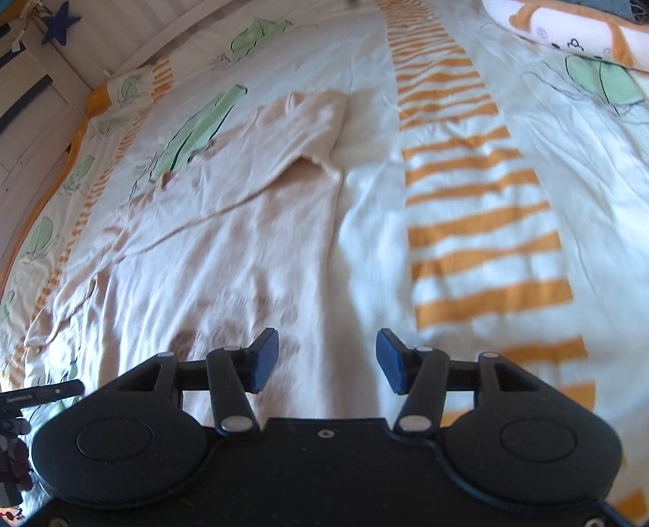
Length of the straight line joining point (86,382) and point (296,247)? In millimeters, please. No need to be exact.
The distance is about 309 mm.
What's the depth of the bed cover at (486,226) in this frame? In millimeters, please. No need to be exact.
The camera is 167 mm from the bed cover at (486,226).
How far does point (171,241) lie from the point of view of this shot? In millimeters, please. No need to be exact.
Roughly 307 mm from the viewpoint.
